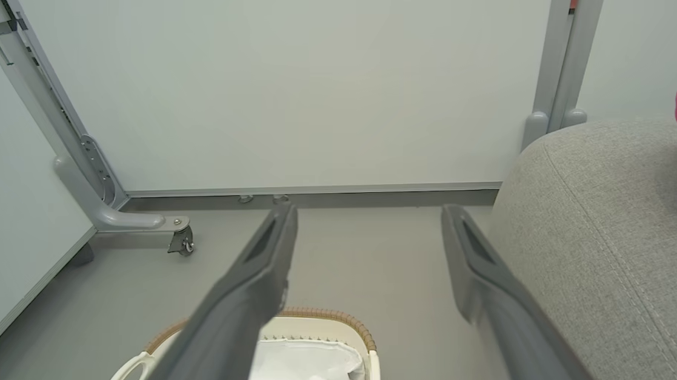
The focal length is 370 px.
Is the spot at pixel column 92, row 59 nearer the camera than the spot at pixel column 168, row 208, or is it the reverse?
The spot at pixel column 92, row 59

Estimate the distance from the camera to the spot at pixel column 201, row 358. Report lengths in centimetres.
Approximately 7 cm

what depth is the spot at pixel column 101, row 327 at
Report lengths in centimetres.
Approximately 71 cm

